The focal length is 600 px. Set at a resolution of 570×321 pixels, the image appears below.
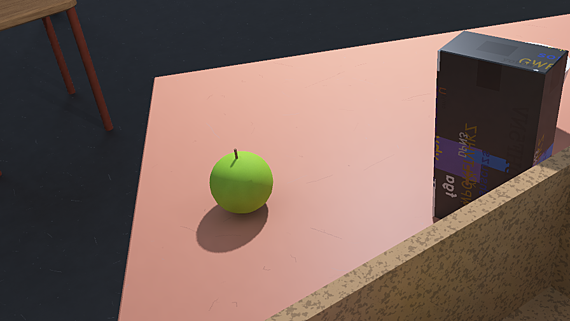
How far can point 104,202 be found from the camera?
1.72 m

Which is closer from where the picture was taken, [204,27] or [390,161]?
[390,161]

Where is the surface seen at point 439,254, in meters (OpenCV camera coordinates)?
(0.092, 0.056, 0.358)

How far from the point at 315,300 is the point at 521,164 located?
22.2 cm

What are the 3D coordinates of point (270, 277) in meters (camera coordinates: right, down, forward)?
(-0.013, 0.099, 0.511)

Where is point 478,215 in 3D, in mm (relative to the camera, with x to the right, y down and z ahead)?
(117, 33, 367)

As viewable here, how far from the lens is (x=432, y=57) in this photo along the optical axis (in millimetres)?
811

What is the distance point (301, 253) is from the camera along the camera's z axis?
530mm

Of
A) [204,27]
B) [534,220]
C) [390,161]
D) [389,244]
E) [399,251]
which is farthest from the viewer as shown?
[204,27]

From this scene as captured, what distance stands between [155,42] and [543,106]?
2397mm

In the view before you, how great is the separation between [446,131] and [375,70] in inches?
12.75

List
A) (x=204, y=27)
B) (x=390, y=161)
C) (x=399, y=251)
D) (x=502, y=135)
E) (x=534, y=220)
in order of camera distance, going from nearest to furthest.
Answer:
(x=399, y=251) → (x=534, y=220) → (x=502, y=135) → (x=390, y=161) → (x=204, y=27)

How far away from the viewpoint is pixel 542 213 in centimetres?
40.6

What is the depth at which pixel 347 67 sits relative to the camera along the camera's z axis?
815mm

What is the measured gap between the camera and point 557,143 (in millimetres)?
620

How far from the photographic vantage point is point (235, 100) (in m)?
0.78

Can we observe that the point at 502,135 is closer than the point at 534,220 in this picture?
No

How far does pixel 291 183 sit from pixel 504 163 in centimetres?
22.2

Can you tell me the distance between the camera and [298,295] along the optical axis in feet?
1.61

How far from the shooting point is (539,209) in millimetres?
401

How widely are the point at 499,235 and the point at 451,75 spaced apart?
13.5 cm

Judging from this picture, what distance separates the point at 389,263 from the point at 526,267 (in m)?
0.14
